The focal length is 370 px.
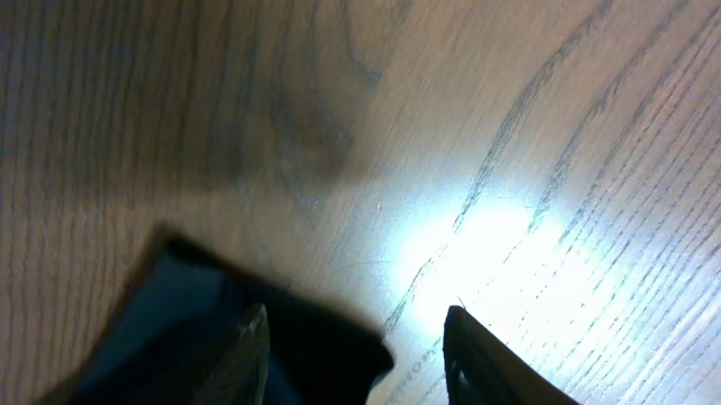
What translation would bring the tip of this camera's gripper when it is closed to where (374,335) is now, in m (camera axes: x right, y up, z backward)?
(0.008, -0.023, -0.063)

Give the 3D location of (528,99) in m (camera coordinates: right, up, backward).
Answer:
(0.062, 0.036, -0.131)

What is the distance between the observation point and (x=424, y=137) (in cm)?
13.3

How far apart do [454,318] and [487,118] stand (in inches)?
3.02

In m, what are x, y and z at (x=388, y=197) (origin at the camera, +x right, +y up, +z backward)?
(0.012, 0.001, -0.140)

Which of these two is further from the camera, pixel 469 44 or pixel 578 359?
pixel 578 359

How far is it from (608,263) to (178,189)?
0.175m

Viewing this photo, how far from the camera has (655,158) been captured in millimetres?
139

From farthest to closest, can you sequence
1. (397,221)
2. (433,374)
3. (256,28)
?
(433,374) → (397,221) → (256,28)

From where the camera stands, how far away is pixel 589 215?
14.5 cm

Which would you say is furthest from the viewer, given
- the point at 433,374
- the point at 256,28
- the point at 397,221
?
the point at 433,374

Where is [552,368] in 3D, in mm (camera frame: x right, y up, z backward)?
(90, -77, -167)

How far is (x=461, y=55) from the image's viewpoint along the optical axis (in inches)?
4.94

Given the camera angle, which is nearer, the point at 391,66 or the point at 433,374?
the point at 391,66

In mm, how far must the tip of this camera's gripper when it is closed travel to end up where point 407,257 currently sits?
57

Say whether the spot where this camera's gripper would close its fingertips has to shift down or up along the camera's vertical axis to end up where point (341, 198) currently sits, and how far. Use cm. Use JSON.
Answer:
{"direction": "up", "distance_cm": 3.6}

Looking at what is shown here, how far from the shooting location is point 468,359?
0.076m

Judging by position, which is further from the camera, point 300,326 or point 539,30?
point 300,326

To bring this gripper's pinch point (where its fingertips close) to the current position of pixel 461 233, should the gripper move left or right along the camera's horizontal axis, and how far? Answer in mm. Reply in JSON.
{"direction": "right", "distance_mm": 41}

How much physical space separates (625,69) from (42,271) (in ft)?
0.765

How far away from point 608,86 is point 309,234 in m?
0.123

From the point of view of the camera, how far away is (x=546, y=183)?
140 millimetres

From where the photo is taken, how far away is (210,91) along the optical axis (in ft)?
0.413

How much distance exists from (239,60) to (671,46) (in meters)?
0.150

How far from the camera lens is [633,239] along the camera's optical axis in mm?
149

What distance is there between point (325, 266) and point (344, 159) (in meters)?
0.044

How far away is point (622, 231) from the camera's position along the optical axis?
0.484ft
